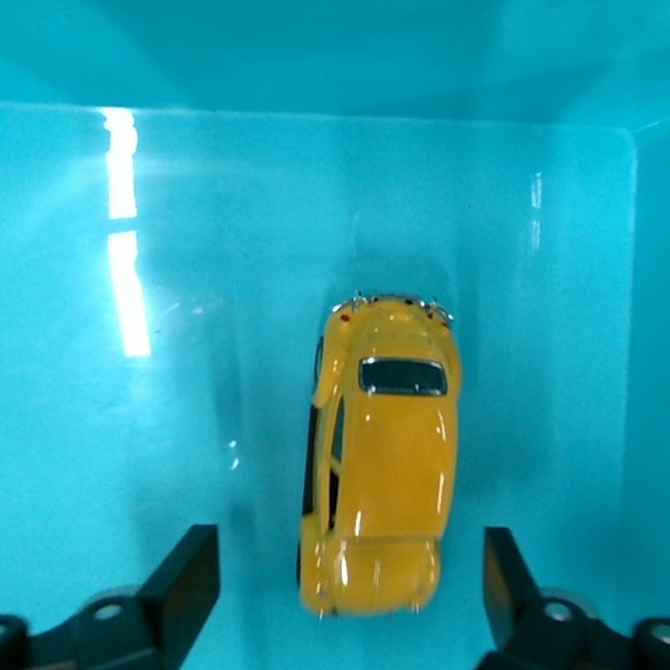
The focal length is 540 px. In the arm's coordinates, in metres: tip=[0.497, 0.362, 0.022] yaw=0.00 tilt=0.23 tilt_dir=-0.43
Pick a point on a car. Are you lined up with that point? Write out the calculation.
Car: at (381, 454)
Spot straight below the gripper: (351, 545)
Error right in the picture: about 0.008 m
Error up in the picture: about 0.033 m
Picture right, in the arm's axes = (cos(yaw), sin(yaw)) = (cos(0.00), sin(0.00)) = (1.000, 0.000)
Picture up, in the arm's axes = (-sin(yaw), cos(yaw)) = (0.000, 1.000)
Move = error right * picture right + error up * picture up = 0.008 * (1.000, 0.000) + 0.033 * (0.000, 1.000) = (0.008, 0.033) m
Goal = tip + move = (0.497, 0.362) + (0.008, 0.033) = (0.505, 0.395) m
Length of the move = sqrt(0.008^2 + 0.033^2) = 0.034 m
Lined up (within 0.02 m)? 0.034 >= 0.02, so no
